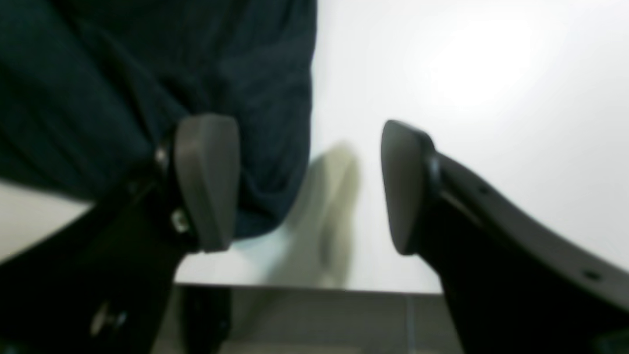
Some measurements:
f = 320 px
1. Depth estimate for point (576,102), please. Use a full sentence.
Point (576,102) lies at roughly 13.2 cm from the camera.
2. camera to point (344,228) distance pls
Use a full sentence.
The z-distance from the camera to point (344,228) is 12.9 cm.
3. Find the distance between point (582,126) and the camera. Use a full sentence.
The distance between the lens and point (582,126) is 13.3 cm.
4. Point (572,61) to point (339,114), how far? Use a full sentence.
The distance from point (572,61) to point (339,114) is 10.0 cm.
5. What is the Euclidean distance between point (576,102) and point (368,176)? Use a full sentence.
Measured point to point, point (576,102) and point (368,176) are 9.3 cm apart.
6. Need depth of point (339,114) from the camera. Use a full sentence.
Point (339,114) lies at roughly 12.5 cm from the camera.
